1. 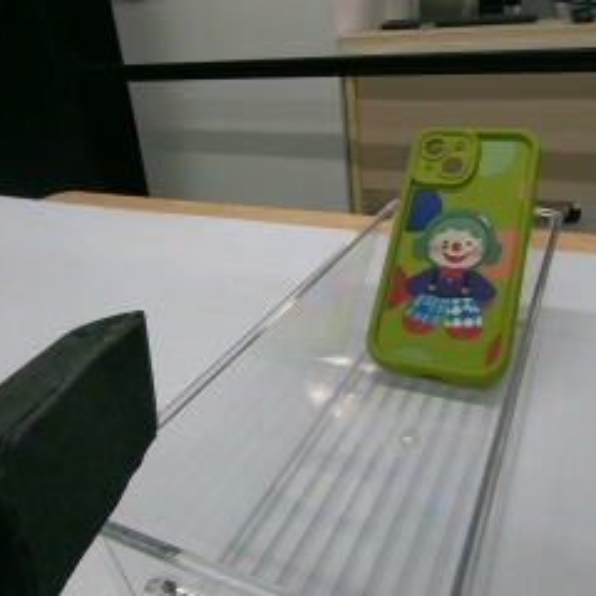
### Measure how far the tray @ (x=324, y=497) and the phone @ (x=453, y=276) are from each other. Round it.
About 0.13m.

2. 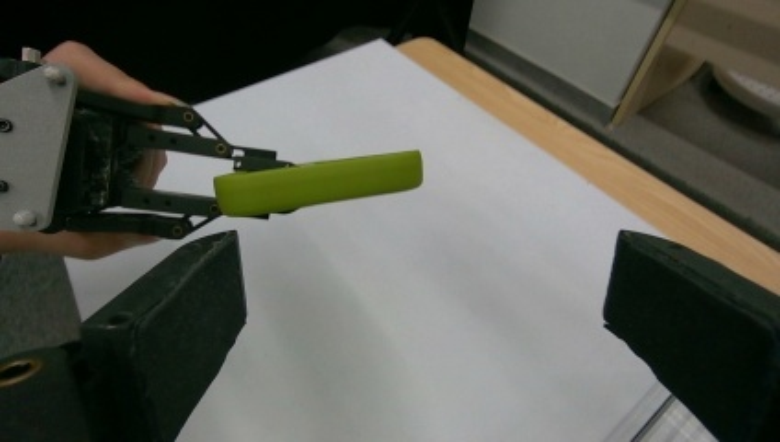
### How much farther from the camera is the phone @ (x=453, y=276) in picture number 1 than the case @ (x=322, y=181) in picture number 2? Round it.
0.16m.

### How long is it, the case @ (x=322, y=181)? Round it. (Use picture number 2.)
About 0.07m.

